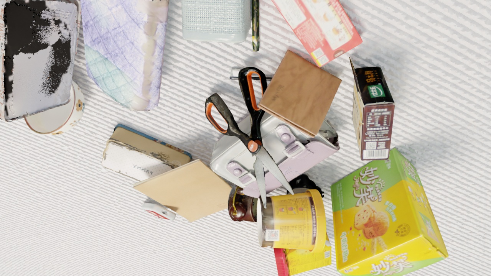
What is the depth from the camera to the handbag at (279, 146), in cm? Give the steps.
Opposite edges: (229, 181), (326, 120)
Real size across the view ≈ 20.9 cm
Apparent size = √((326 - 229)² + (181 - 120)²) = 115 px
Focal length ≈ 350 px
Depth = focal length · real size / apparent size = 350 · 20.9 / 115 = 63.6 cm
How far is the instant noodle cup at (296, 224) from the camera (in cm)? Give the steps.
Opposite edges: (256, 220), (325, 220)
Real size across the view ≈ 13.1 cm
Apparent size = 325 - 256 = 69 px
Depth = focal length · real size / apparent size = 350 · 13.1 / 69 = 66.4 cm
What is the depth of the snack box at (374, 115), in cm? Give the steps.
Opposite edges: (370, 67), (376, 159)
Real size across the view ≈ 14.4 cm
Apparent size = √((376 - 370)² + (159 - 67)²) = 92 px
Depth = focal length · real size / apparent size = 350 · 14.4 / 92 = 54.8 cm
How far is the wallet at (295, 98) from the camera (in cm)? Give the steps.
Opposite edges: (272, 78), (328, 109)
Real size across the view ≈ 10.0 cm
Apparent size = √((328 - 272)² + (109 - 78)²) = 64 px
Depth = focal length · real size / apparent size = 350 · 10.0 / 64 = 54.7 cm
